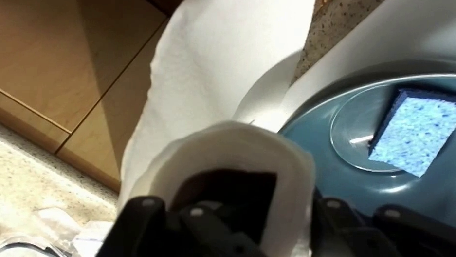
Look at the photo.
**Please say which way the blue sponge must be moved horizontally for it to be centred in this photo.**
Left.

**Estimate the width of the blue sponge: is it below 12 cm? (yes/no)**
Yes.

